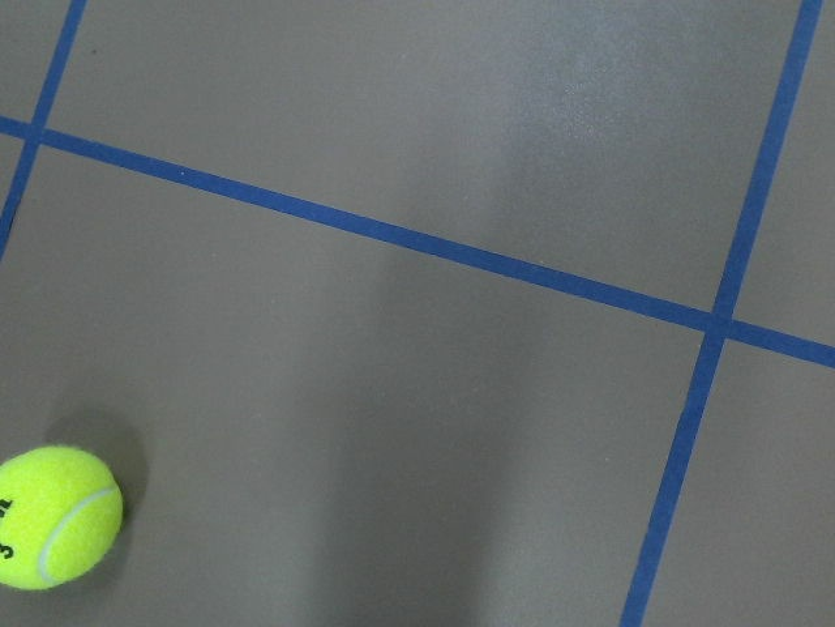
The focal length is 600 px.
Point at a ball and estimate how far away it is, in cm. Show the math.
Position in the image: (59, 490)
Endpoints: (61, 446), (61, 583)
Span in pixels = 583 - 446 = 137 px
Physical span ~ 6.6 cm
Distance from the camera = focal length * physical span / span in pixels = 600 * 6.6 / 137 = 28.9 cm
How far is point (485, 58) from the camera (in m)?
0.328
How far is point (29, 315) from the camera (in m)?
0.355
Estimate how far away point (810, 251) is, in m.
0.300
